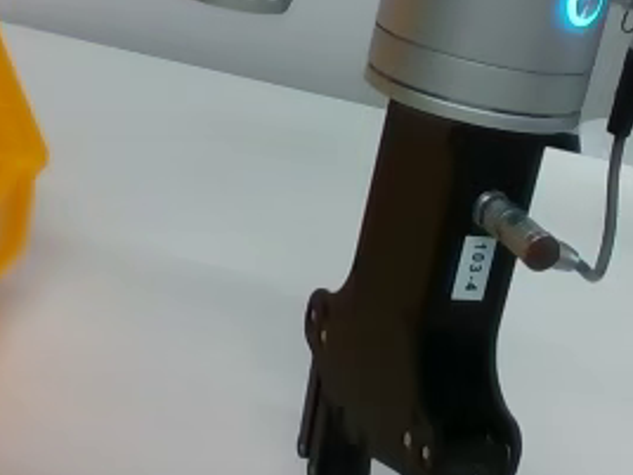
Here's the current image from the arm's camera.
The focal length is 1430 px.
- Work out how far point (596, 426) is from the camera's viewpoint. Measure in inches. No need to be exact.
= 21
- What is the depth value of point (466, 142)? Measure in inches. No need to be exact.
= 13
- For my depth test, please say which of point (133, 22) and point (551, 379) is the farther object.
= point (133, 22)
